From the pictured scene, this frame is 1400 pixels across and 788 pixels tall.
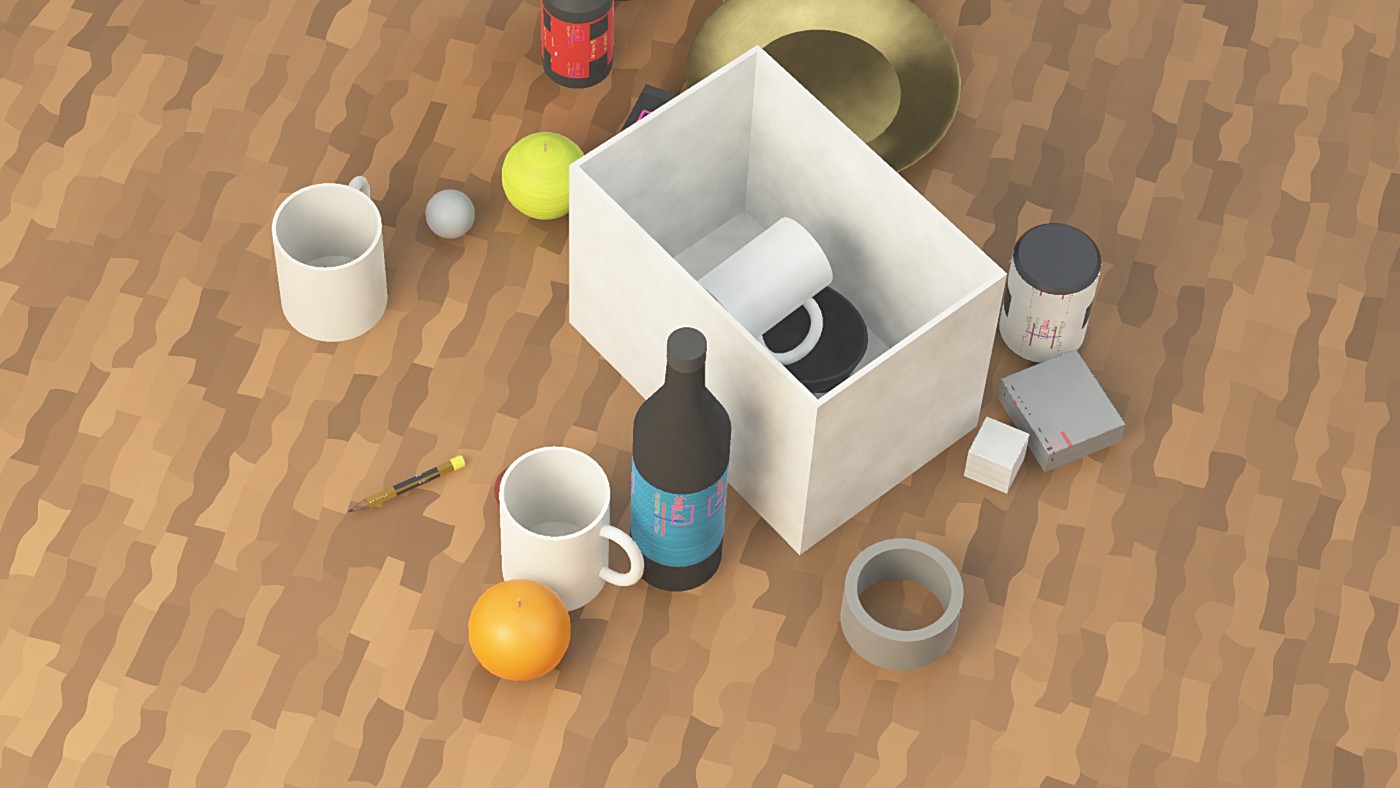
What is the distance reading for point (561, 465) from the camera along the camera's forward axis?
2.503 m

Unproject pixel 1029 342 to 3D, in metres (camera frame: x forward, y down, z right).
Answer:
(2.660, -0.044, 0.280)

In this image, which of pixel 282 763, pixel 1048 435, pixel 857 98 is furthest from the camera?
pixel 857 98

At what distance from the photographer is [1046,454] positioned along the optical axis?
2.605 metres

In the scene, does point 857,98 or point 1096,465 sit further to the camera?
point 857,98

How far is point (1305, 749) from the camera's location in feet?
8.160

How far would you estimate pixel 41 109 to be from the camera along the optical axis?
280.1 centimetres

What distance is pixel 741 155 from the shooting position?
2687 millimetres

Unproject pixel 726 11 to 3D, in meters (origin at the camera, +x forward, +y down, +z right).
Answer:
(2.866, -0.350, 0.024)

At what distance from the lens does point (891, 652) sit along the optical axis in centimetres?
249.1

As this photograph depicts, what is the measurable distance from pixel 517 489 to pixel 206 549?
266 mm

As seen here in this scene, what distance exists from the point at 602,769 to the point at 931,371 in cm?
40.9

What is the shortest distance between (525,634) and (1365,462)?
2.419 ft

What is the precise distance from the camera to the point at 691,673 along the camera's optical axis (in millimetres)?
2506

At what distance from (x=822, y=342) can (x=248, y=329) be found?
0.491 metres

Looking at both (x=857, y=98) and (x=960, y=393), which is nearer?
(x=960, y=393)

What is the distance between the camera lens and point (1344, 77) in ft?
9.429
